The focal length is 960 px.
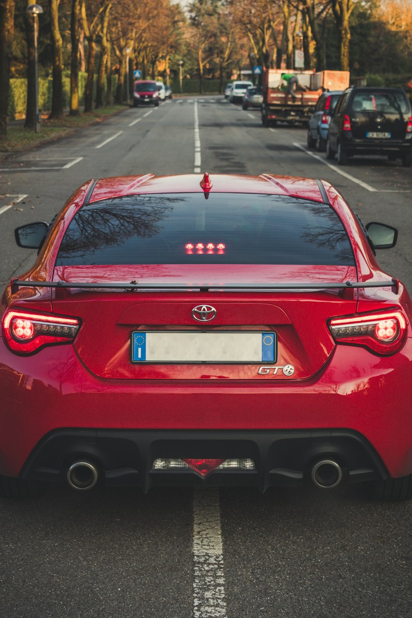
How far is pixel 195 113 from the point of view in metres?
59.5

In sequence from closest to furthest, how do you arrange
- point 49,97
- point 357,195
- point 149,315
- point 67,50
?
point 149,315
point 357,195
point 49,97
point 67,50

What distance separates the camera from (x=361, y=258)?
415 cm

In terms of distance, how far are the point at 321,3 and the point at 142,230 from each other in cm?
5435

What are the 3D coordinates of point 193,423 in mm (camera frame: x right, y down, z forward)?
(-47, 441, 3710)

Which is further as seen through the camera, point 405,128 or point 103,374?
point 405,128

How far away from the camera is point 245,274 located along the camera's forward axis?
3.87 metres

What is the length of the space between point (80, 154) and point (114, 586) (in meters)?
24.0

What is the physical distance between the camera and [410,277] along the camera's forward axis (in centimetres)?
1005

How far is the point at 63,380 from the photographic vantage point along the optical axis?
374 centimetres

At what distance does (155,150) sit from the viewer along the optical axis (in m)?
27.5

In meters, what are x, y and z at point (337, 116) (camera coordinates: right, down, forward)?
(3.27, -4.77, 23.77)

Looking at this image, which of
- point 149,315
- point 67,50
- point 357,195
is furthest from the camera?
point 67,50

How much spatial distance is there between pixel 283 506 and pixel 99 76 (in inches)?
2222

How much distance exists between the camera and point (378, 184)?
1972cm

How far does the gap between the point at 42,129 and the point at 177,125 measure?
8.79 m

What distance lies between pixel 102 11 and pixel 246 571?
57.5 m

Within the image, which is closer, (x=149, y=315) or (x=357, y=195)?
(x=149, y=315)

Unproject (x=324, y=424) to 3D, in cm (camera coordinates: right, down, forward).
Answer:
(46, 45, 374)

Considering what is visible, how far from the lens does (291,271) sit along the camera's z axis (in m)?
3.92

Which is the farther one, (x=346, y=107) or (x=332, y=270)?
(x=346, y=107)

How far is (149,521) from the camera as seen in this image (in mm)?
4219

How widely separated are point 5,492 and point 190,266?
133 centimetres
